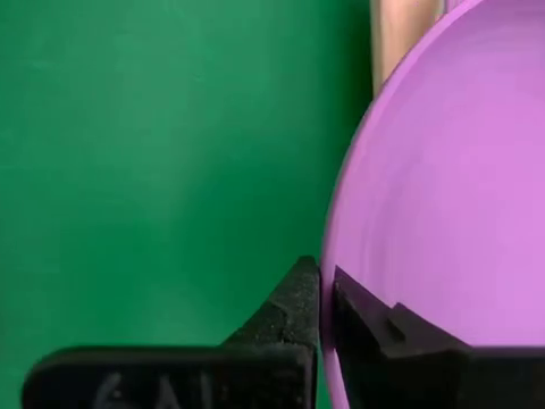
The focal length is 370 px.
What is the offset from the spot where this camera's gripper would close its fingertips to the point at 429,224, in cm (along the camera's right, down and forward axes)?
(4.4, -1.2, 2.2)

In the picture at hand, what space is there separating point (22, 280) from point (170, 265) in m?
0.080

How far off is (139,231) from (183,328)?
0.068 meters

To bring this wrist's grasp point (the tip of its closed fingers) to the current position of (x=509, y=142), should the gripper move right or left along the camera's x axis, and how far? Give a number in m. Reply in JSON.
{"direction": "right", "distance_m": 0.076}

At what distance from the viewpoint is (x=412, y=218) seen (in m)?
0.128

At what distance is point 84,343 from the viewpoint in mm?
213

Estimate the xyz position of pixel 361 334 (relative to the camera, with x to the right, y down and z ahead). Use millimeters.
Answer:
(16, 24, 67)

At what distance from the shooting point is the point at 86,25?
0.724 feet

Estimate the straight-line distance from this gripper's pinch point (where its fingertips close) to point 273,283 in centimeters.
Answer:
15.6

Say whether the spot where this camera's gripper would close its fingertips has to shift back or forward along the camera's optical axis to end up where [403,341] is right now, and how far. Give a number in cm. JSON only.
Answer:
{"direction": "back", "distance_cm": 4.9}

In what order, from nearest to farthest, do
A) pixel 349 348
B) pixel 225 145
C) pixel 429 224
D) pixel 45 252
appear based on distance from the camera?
pixel 349 348 → pixel 429 224 → pixel 45 252 → pixel 225 145

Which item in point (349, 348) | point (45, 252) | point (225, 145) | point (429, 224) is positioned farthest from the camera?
point (225, 145)

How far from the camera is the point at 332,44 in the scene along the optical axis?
287mm

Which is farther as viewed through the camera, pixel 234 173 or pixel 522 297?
pixel 234 173

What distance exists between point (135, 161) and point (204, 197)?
48 millimetres

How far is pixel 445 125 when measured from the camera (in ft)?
0.414

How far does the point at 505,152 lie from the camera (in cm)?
13.6

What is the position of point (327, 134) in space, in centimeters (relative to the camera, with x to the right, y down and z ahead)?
(4.2, -5.3, 28.2)

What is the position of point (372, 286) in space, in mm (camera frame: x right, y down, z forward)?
(34, 28, 123)

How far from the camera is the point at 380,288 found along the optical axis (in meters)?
0.125

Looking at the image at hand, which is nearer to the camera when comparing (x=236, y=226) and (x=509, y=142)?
(x=509, y=142)

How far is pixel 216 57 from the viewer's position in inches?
9.88

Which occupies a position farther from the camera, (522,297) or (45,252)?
(45,252)

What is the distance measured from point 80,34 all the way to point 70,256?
0.130 metres

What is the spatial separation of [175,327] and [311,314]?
0.185 m

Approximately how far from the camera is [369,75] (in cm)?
30.0

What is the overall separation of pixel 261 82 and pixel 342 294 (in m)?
0.213
